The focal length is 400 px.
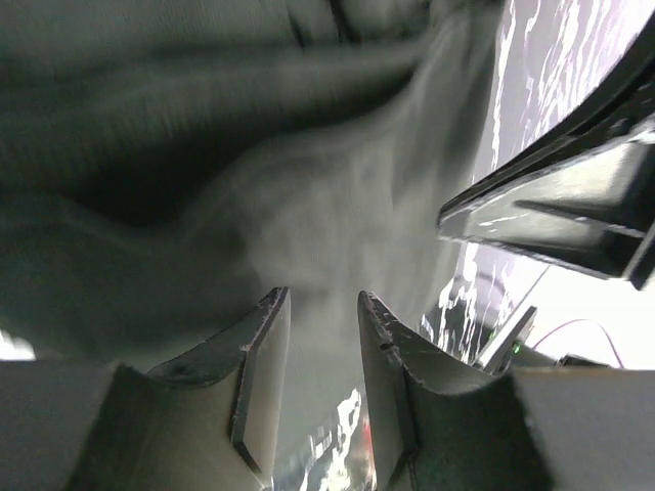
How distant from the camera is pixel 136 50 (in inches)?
4.11

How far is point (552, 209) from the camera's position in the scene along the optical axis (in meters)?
0.169

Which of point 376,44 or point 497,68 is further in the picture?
point 497,68

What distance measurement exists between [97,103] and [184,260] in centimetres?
5.5

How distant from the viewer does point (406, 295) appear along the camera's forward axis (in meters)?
0.278

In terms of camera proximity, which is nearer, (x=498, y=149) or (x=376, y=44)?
(x=376, y=44)

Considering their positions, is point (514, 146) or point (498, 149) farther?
point (514, 146)

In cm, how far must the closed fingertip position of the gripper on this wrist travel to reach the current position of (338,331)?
8.3

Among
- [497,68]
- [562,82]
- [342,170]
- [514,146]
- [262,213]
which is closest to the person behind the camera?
[262,213]

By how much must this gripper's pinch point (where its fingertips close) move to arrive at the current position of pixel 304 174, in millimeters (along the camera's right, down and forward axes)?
(-8, -50, 15)

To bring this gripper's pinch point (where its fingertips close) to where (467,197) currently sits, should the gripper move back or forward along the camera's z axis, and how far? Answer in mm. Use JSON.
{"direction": "forward", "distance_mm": 37}

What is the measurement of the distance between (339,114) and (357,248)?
7.3 centimetres

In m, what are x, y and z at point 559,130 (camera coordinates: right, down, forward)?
(0.102, -0.053, 0.176)

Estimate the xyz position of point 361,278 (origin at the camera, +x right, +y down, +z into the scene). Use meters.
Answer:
(0.018, 0.017, 0.226)

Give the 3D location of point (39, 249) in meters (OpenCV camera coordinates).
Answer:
(-0.076, 0.000, 0.104)

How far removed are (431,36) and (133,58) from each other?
147 mm

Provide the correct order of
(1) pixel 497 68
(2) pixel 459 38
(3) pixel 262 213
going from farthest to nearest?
(1) pixel 497 68
(2) pixel 459 38
(3) pixel 262 213

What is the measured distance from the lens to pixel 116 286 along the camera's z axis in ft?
0.402

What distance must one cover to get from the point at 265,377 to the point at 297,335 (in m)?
0.097

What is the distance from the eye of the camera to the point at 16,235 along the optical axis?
3.91 inches

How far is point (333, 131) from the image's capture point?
168 millimetres

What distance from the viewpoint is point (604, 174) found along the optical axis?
15.6 centimetres

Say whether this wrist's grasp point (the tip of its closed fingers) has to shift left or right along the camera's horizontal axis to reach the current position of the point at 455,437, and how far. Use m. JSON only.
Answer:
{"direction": "right", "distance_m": 0.018}

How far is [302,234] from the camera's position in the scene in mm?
176

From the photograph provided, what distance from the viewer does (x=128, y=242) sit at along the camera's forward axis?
120 millimetres

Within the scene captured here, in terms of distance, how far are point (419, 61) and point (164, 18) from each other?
0.423ft

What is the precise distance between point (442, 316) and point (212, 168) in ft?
0.883
